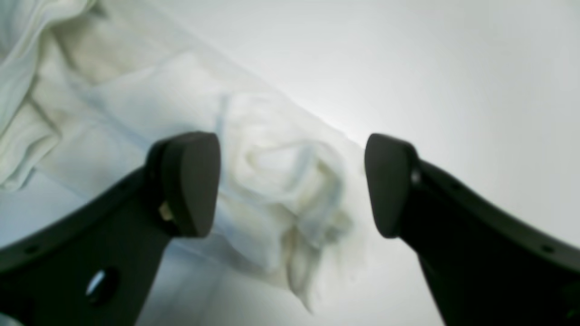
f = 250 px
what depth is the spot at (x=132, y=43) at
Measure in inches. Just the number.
7.6
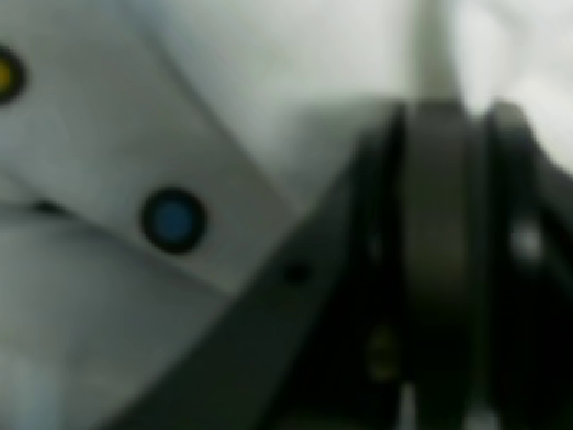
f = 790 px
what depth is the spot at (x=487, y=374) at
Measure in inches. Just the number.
3.7
